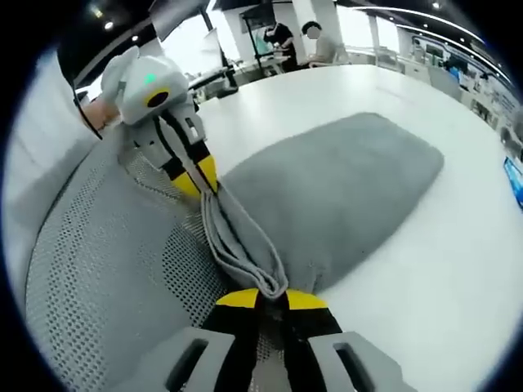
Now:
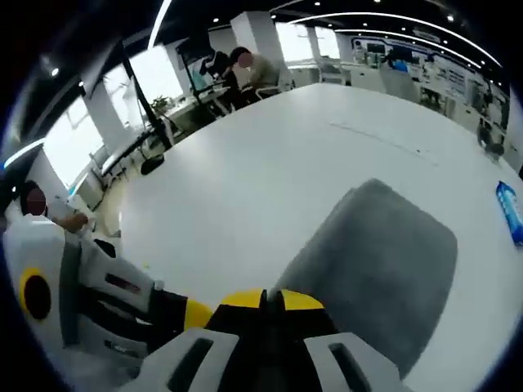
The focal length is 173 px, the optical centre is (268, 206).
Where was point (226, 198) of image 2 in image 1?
[297, 102]
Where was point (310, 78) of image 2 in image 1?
[366, 63]
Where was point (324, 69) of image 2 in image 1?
[381, 58]
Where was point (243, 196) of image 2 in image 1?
[308, 102]
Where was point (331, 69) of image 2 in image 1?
[387, 60]
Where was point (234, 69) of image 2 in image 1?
[297, 41]
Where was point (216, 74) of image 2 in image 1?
[276, 43]
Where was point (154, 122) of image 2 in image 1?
[227, 66]
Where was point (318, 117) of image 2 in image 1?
[364, 81]
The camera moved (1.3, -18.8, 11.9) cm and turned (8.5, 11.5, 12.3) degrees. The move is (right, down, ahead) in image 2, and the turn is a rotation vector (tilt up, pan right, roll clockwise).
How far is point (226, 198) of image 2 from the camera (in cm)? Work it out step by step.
Match in image 1: (297, 102)
Lens distortion: too large to triangulate
Depth ≈ 28.0 cm
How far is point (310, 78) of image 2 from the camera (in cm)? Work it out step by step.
Match in image 1: (366, 63)
Lens distortion: too large to triangulate
Depth ≈ 208.8 cm
